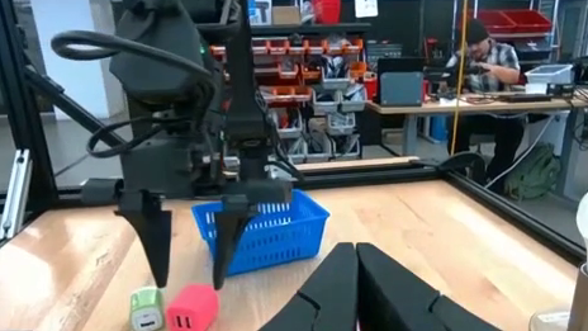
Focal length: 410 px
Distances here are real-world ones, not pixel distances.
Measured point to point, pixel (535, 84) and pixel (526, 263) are 249.7 cm apart.
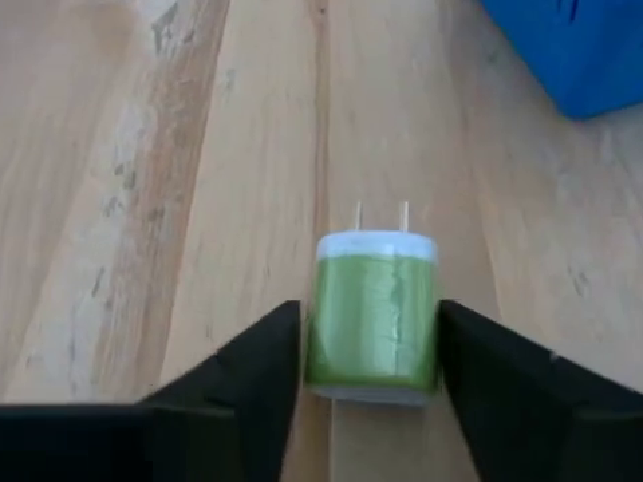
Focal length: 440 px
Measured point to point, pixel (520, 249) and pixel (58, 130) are 18.0 cm apart.
